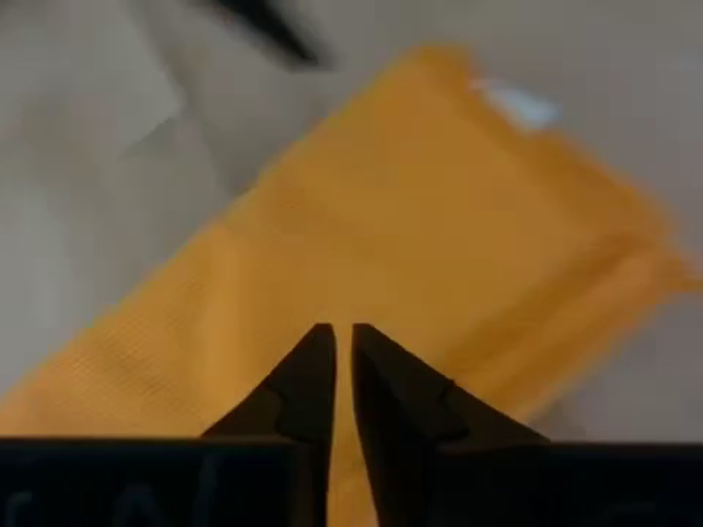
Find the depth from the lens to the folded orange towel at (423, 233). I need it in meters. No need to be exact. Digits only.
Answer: 0.14
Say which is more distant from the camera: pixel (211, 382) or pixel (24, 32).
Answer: pixel (24, 32)
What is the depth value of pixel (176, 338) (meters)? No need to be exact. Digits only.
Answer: 0.15
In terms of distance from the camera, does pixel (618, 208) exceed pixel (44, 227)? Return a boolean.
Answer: False
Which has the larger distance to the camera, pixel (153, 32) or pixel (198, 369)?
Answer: pixel (153, 32)
